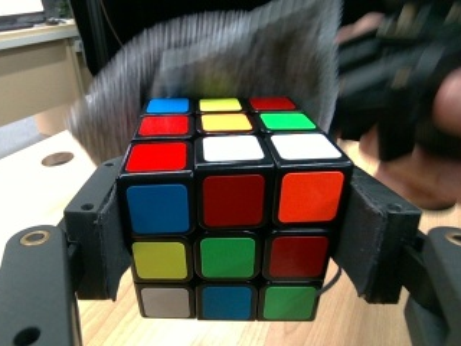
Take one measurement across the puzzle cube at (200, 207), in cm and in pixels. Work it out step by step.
Actual span ≈ 5.7 cm
Edge pixels: (121, 206), (340, 209)
Span in the image = √((340 − 121)² + (209 − 206)²) = 219 px
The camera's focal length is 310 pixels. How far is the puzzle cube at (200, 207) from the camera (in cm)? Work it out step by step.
Depth = focal length × actual span / span in the image = 310 × 5.7 / 219 = 8.1 cm
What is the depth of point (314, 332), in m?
0.219
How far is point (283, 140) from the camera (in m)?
0.087
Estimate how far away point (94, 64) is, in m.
1.576
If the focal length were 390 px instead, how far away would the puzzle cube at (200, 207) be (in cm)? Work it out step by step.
Depth = focal length × actual span / span in the image = 390 × 5.7 / 219 = 10.2 cm
